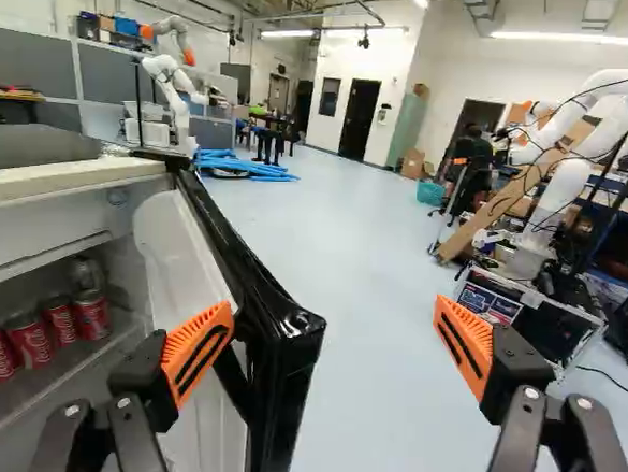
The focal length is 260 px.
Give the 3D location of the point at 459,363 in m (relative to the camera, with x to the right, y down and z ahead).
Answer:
(0.082, 0.072, 0.136)

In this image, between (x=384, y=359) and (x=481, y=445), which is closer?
(x=481, y=445)

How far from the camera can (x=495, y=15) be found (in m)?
4.611

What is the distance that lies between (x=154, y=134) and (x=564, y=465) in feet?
10.032

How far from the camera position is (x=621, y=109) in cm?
95.3

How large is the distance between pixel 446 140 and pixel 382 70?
227.1cm

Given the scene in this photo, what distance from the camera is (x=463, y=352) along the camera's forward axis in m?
0.133

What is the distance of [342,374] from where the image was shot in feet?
3.441

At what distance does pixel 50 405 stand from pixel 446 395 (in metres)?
1.248

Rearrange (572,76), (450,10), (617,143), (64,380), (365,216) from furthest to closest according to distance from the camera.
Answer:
(450,10) → (572,76) → (365,216) → (617,143) → (64,380)

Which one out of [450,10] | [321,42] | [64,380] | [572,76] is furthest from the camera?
[321,42]

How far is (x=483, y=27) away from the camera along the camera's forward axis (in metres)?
4.801

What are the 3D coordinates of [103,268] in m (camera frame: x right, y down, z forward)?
(-0.498, 0.078, 0.635)

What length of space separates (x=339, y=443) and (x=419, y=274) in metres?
1.443

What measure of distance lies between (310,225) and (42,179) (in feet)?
7.306

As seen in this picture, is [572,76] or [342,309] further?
[572,76]

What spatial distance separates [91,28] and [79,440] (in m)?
3.754

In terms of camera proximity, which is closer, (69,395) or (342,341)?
(69,395)

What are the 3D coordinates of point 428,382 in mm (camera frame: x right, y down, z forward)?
(510, 650, 1079)

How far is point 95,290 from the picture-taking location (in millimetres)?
579

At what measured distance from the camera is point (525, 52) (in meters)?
4.754

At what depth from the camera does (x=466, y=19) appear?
205.53 inches

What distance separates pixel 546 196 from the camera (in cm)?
112.2
